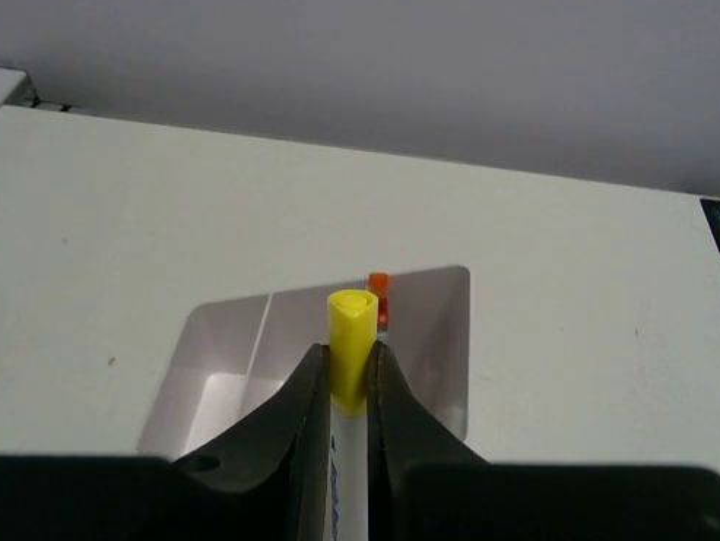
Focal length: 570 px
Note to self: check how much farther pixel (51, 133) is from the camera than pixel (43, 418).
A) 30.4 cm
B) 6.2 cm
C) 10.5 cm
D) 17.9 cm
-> D) 17.9 cm
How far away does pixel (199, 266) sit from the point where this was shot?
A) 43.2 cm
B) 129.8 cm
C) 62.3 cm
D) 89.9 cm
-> A) 43.2 cm
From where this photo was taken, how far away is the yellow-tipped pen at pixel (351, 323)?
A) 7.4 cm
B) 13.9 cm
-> B) 13.9 cm
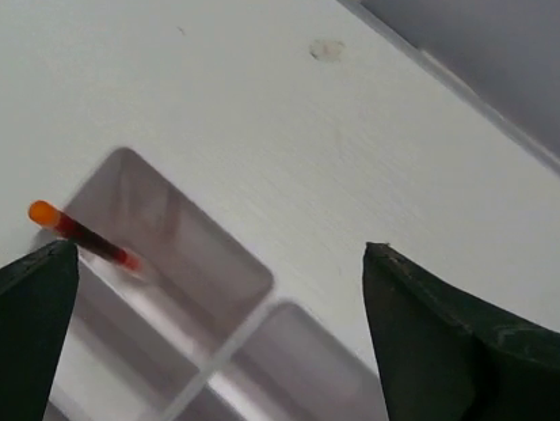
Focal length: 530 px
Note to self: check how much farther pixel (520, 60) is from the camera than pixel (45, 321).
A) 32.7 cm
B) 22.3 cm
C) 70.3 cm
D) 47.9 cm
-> A) 32.7 cm
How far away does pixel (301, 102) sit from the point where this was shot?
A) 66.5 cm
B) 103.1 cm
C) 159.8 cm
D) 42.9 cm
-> D) 42.9 cm
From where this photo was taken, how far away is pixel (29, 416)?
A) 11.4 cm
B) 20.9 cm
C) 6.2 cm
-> A) 11.4 cm
